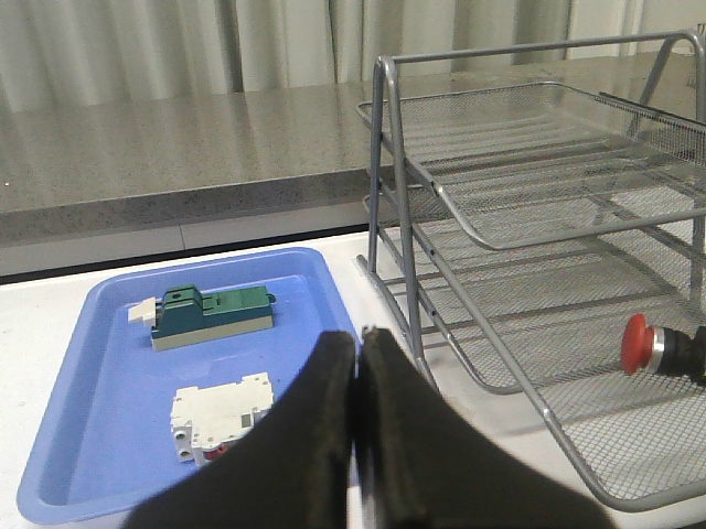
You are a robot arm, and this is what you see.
What is the Euclidean distance between the blue tray at (78, 441) and the green block at (213, 313)? Use mm. Leave out the unit.
159
What is the distance between the camera and the blue tray at (78, 441)? Use mm. Leave out the unit.
432
Where along the depth axis is the green block at (213, 313), counting from the camera? Use mm. Leave out the unit.
542
Which sits in front relative to the camera, the spot at (404, 494) or the spot at (344, 86)?
spot at (404, 494)
The white block at (221, 417) — depth? Use mm. Leave out the unit.
406
How far is the spot at (180, 160) from where the picture was taken? Use mm. Leave out the unit.
801
